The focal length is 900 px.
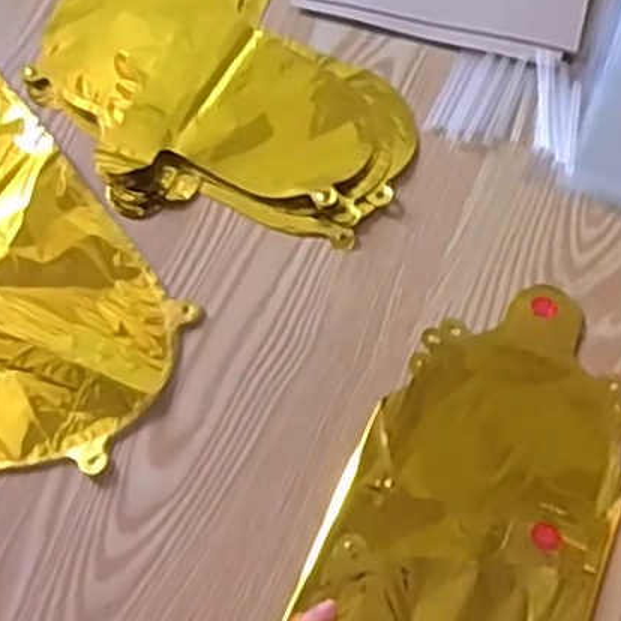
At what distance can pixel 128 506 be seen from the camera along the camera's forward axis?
0.49 meters

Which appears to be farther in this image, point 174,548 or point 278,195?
point 278,195

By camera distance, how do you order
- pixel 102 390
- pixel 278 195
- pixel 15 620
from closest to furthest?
1. pixel 15 620
2. pixel 102 390
3. pixel 278 195

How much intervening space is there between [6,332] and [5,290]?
0.03 meters

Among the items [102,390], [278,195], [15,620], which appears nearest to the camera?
[15,620]

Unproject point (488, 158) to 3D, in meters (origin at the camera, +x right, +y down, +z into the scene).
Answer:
(0.115, -0.100, 0.605)

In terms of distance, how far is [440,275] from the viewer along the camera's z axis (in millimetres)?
566

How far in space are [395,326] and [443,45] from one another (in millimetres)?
226

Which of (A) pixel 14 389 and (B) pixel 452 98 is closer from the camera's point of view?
(A) pixel 14 389

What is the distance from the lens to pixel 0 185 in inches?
22.90

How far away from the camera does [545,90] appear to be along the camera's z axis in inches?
24.69

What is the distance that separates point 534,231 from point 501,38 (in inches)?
6.26

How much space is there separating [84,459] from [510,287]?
27.5cm

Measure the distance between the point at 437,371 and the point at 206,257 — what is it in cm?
15.9

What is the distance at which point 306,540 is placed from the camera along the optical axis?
489mm

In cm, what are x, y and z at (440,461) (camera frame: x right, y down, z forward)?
(7.0, 8.3, 50.5)

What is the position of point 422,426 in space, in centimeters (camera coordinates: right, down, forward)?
(6.2, 6.5, 51.5)

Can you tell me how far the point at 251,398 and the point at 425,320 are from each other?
0.381 feet

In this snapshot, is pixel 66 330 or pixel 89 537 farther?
pixel 66 330

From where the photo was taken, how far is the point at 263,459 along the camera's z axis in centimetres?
50.9

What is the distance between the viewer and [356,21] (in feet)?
2.16

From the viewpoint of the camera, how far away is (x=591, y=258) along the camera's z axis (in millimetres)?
573

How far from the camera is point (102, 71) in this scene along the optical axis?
0.62 m
